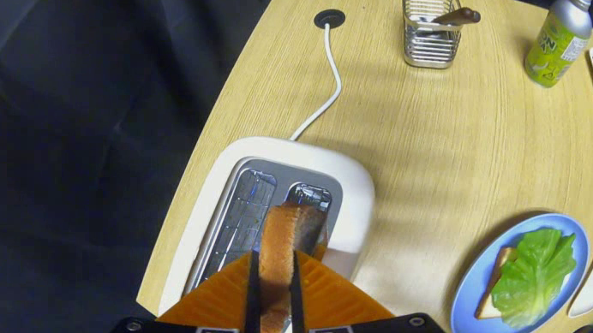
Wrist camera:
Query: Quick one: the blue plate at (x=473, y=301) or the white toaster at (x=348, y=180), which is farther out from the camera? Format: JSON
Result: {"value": "blue plate"}
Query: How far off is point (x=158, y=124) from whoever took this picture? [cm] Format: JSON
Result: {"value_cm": 72.7}
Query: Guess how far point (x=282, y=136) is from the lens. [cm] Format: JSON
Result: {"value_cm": 39.8}
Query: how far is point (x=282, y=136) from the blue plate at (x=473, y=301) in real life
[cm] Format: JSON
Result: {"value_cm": 36.1}
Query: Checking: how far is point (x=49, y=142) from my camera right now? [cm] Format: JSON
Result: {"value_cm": 44.9}
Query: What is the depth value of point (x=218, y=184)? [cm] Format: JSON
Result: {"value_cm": 20.4}
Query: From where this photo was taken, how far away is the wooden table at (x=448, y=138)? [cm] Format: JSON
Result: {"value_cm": 32.0}
